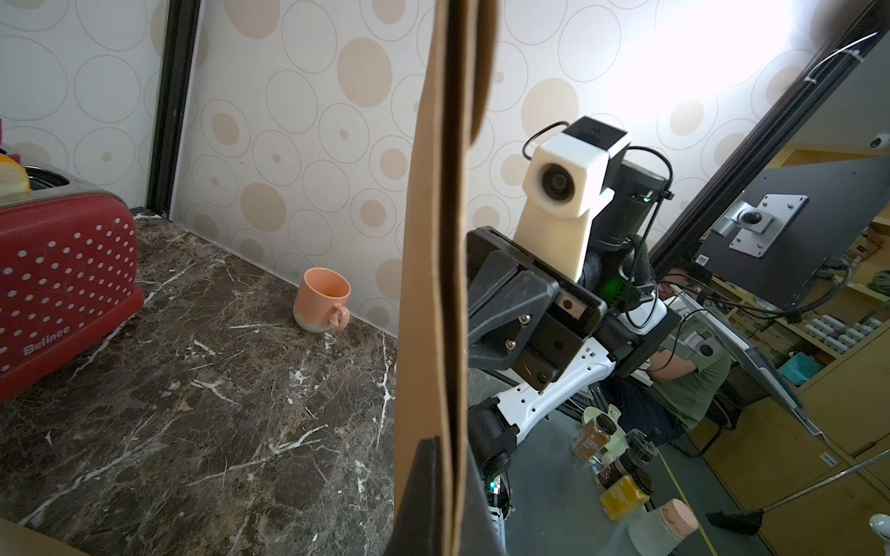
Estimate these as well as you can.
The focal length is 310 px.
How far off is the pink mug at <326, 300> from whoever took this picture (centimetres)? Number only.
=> 56.9
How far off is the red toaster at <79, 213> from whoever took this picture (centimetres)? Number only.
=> 32.7
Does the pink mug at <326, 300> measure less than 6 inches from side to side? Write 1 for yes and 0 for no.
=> 1
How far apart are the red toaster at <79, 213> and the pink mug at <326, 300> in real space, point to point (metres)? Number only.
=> 0.314
